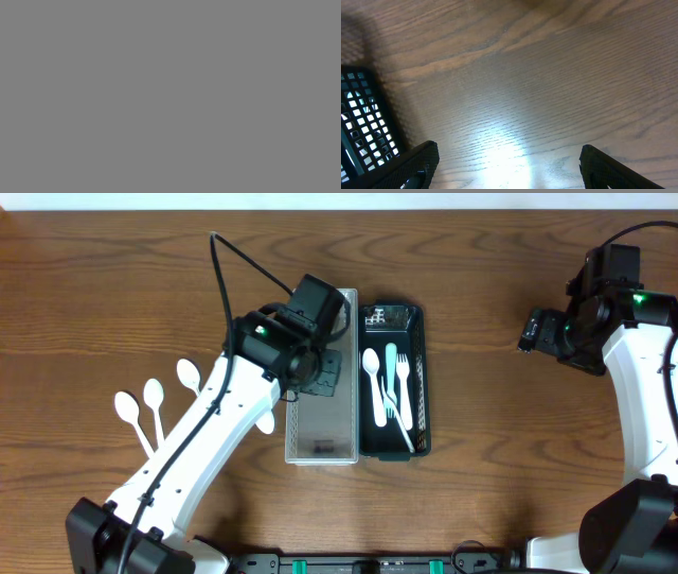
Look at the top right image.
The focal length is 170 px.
The left/right displacement of the black basket at (359, 126) relative to the tool tip is 18.9 cm left.
